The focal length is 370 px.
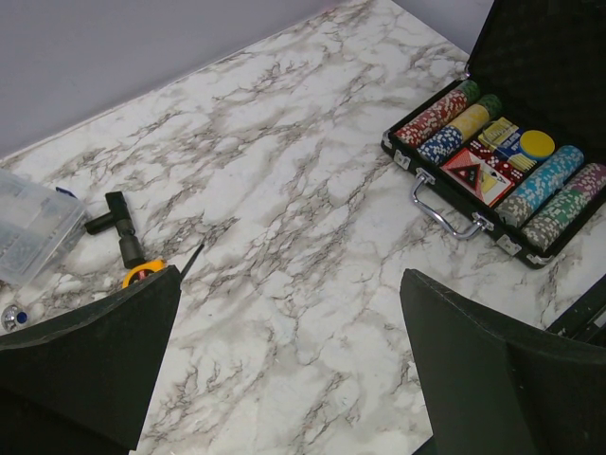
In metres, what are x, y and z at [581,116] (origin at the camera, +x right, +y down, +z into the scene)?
(0.409, -0.171, 0.543)

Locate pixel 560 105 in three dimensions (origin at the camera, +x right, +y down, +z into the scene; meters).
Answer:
(0.387, -0.192, 0.558)

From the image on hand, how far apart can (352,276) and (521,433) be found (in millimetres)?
442

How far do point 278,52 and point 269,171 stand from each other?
0.29 meters

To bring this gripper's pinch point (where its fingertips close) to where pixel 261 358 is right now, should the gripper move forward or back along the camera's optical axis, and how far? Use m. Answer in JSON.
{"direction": "forward", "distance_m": 0.313}

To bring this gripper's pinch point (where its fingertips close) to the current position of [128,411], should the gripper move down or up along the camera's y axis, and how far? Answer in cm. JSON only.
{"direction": "down", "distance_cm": 3.4}

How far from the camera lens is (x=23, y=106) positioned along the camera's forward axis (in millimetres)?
583

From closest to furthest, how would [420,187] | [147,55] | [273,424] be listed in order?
1. [273,424]
2. [420,187]
3. [147,55]

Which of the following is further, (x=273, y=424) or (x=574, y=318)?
(x=574, y=318)

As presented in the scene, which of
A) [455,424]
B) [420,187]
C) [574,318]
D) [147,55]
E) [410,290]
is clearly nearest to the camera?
[455,424]

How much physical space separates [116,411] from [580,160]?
2.157 ft

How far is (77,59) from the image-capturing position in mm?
579

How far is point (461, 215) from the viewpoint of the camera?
1.807 feet

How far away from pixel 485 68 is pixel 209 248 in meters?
0.53

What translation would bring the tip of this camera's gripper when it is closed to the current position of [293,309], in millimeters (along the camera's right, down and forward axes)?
(-10, 83, 341)

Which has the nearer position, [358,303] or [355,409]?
[355,409]

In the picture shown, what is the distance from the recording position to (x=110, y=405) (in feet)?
0.32

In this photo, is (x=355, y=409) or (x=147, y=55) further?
(x=147, y=55)

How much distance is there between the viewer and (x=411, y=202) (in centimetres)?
56.4

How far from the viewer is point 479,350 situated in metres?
0.08

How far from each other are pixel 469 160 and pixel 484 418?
54.3 centimetres

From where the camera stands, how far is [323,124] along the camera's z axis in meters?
0.64

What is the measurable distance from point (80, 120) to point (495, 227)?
2.311ft

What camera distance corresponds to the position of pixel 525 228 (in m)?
0.50

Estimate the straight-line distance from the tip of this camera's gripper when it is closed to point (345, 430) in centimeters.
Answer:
34.9

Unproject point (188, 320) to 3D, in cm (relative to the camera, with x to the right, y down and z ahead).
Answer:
(-15.3, 11.6, 48.6)

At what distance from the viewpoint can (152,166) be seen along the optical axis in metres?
0.60
